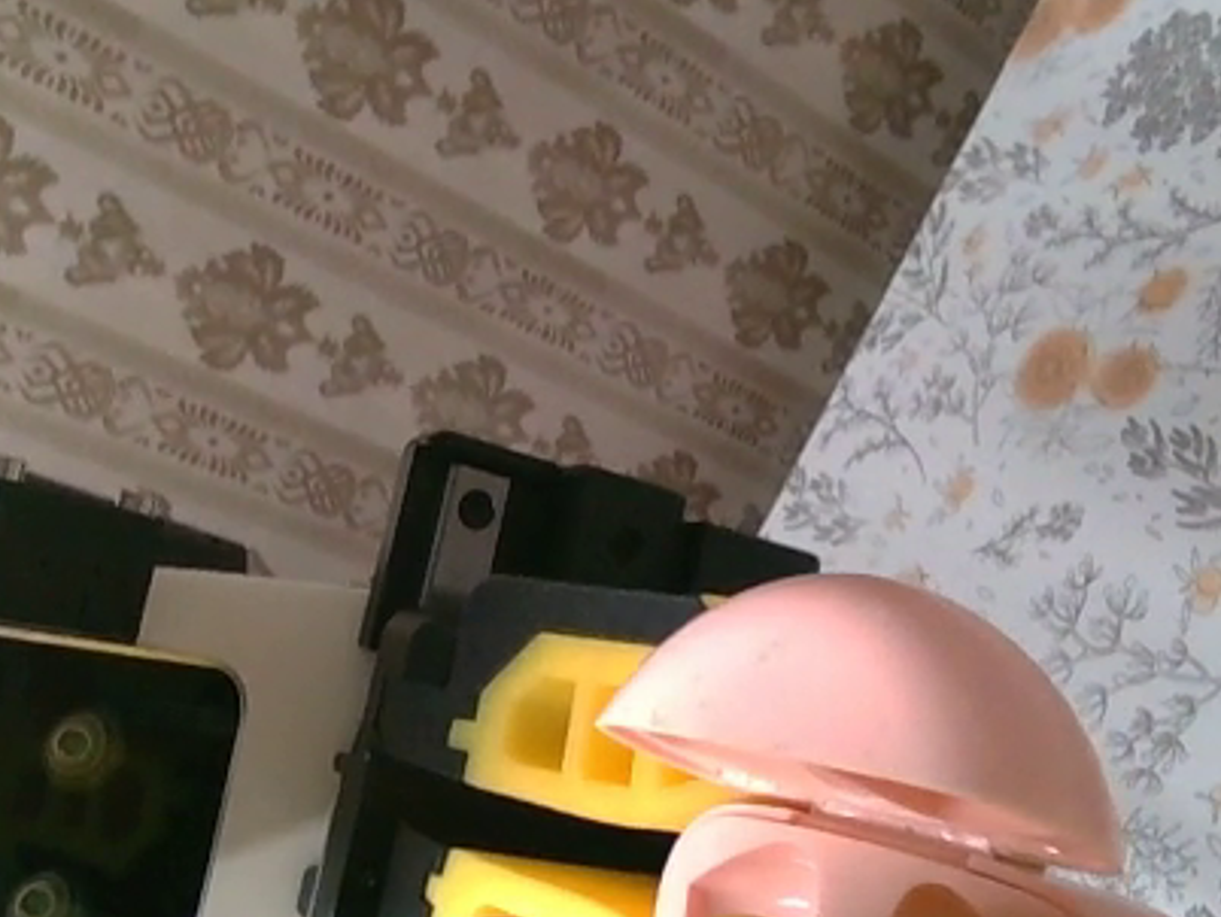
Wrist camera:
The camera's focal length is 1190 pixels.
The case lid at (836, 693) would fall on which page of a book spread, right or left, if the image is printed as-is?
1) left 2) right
2
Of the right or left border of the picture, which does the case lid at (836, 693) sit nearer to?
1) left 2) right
2
